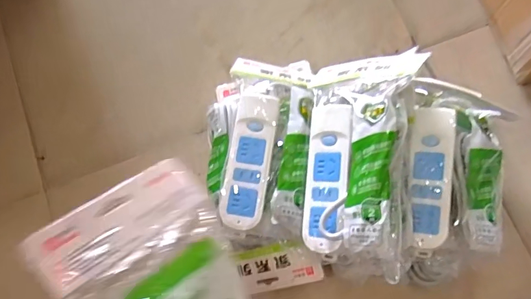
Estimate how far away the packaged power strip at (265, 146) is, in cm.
55.0
